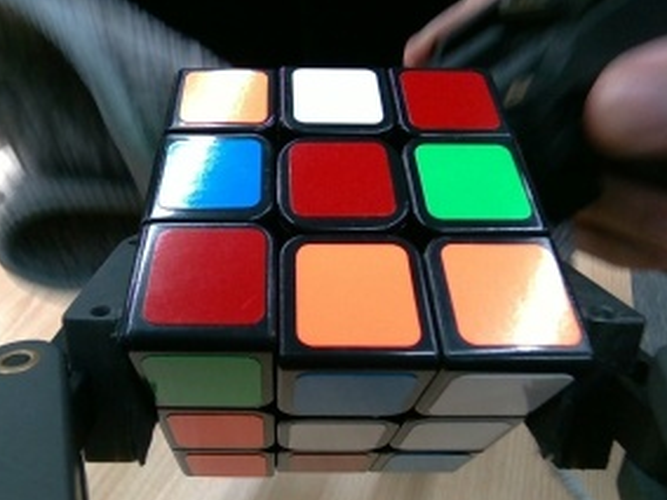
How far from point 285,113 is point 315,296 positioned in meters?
0.037

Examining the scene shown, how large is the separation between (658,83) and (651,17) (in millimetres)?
18

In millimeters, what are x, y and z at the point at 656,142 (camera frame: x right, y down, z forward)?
(68, -23, 117)

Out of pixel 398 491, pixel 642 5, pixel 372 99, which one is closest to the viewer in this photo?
pixel 372 99

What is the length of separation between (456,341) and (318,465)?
0.051 meters

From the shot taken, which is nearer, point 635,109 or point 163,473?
point 635,109

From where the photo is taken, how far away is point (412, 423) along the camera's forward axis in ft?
0.276

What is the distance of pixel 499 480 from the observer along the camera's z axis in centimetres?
21.5

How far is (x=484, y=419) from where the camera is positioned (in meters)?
0.083

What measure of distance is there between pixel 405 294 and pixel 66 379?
4.7 cm

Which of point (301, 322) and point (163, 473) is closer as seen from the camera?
point (301, 322)

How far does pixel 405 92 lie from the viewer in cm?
9.7

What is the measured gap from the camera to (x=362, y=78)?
0.098 meters

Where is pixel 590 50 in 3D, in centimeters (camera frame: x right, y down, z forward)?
(5.6, -4.4, 11.9)

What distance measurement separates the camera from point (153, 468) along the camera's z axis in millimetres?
219

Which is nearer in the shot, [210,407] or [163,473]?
[210,407]

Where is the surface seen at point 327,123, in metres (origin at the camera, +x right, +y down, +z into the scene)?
(-0.001, -0.022, 0.090)

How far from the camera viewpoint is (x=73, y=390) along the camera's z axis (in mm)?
67

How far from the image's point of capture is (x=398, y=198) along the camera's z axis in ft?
0.267

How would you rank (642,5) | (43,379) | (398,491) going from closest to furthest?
(43,379)
(642,5)
(398,491)

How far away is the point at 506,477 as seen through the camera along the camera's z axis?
0.216m

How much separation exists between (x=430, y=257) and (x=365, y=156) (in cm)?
2.2
